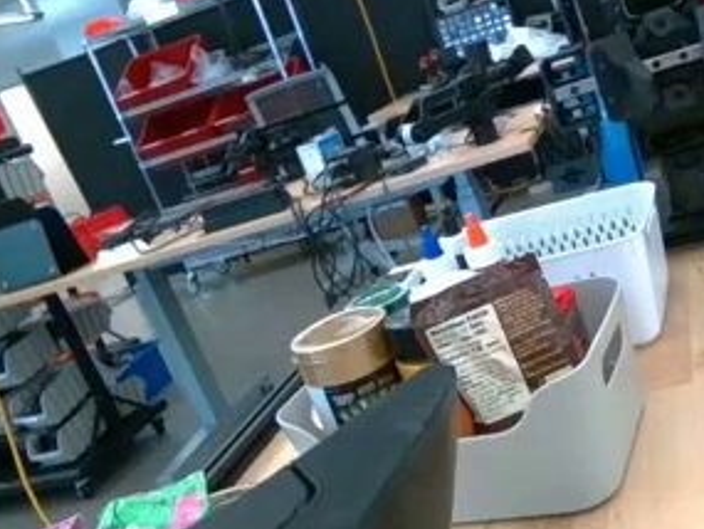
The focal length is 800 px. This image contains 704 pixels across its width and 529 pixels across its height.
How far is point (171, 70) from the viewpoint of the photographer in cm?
520.6

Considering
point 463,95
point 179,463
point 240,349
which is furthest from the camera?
point 240,349

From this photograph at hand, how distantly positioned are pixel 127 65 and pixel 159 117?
351 mm

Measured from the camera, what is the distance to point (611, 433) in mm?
408

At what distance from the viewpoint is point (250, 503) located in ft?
0.24

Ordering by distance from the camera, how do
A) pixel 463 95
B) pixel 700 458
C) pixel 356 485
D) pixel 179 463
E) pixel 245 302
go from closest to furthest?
pixel 356 485
pixel 700 458
pixel 463 95
pixel 179 463
pixel 245 302

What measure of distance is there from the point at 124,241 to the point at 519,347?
2473 millimetres

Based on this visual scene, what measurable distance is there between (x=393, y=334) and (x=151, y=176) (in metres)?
5.16

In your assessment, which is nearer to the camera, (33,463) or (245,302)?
(33,463)

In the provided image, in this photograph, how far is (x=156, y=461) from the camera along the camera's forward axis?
3.11 meters

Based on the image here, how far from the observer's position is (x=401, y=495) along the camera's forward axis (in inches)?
3.04

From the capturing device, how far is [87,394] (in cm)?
320.6

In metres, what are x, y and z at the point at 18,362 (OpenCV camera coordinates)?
(-1.117, 0.336, 3.022)

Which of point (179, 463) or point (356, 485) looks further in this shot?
point (179, 463)

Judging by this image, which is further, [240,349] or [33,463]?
[240,349]

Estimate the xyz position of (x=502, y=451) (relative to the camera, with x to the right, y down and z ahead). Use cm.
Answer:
(7.8, 9.7, 40.8)

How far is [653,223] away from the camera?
59.5 cm

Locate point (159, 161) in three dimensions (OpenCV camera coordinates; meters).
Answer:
(-1.170, -0.643, 5.362)

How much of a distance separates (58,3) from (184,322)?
298.2 cm

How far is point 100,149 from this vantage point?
5.46m

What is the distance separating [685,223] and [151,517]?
561 millimetres

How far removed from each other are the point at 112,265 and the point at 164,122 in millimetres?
2975

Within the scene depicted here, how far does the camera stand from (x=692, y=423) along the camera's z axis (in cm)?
43.9
